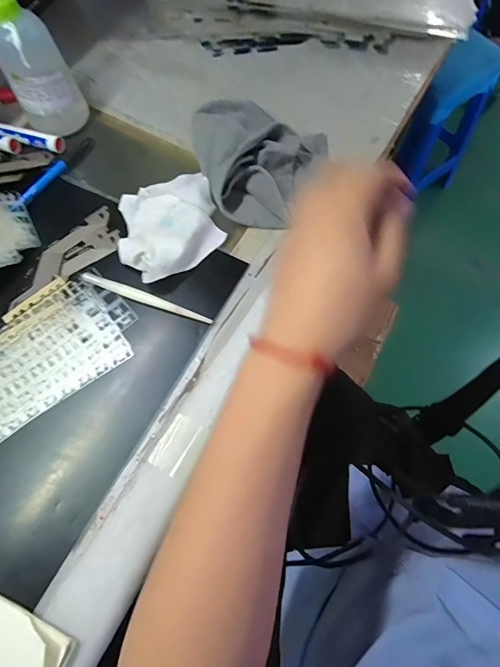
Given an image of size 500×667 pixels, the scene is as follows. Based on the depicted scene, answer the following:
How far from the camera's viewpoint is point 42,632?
0.250 meters

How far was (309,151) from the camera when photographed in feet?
1.350

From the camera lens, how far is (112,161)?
16.74 inches

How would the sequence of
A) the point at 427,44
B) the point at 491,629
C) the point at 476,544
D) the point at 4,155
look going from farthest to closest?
the point at 427,44
the point at 4,155
the point at 476,544
the point at 491,629

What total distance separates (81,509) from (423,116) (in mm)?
1204

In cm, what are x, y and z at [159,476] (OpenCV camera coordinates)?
(-7.1, 11.3, 29.2)

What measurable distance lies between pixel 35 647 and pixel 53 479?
0.105m

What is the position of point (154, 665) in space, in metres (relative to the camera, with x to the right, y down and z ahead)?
(-0.051, 0.177, 0.197)

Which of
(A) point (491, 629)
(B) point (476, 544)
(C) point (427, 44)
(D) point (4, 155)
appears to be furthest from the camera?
(C) point (427, 44)

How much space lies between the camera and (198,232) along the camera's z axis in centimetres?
36.2

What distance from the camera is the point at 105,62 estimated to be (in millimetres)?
478

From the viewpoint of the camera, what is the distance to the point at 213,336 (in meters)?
0.336

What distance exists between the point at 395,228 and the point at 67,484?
1.005 ft

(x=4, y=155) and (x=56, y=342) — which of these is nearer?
(x=56, y=342)

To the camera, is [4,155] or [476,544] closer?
[476,544]

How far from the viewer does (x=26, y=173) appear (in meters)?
0.406

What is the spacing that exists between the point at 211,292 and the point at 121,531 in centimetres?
21.0

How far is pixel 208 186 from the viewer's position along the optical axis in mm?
389

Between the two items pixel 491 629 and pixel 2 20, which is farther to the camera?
pixel 2 20

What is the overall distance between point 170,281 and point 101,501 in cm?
19.5

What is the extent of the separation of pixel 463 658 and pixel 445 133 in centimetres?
158.8

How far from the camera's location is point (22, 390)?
12.60 inches

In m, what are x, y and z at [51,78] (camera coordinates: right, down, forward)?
(-0.202, -0.259, 0.376)
